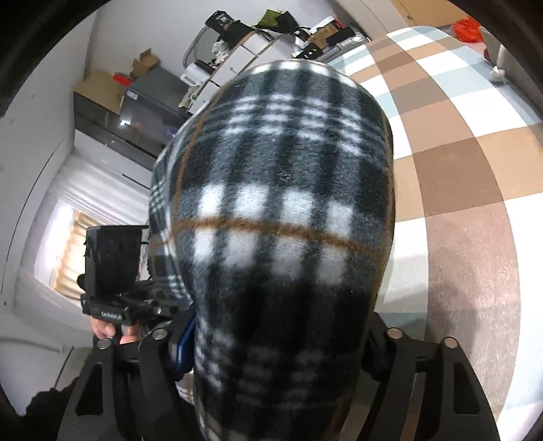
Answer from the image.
**For this image, is the surface at <113, 216> less than 1.1 m away from the camera? Return a boolean.**
False

**Along the viewing direction, how far away is the surface at <200, 65>?**
1.11 m

**What is the distance between the camera and the surface at <107, 179>?**
2.46 m

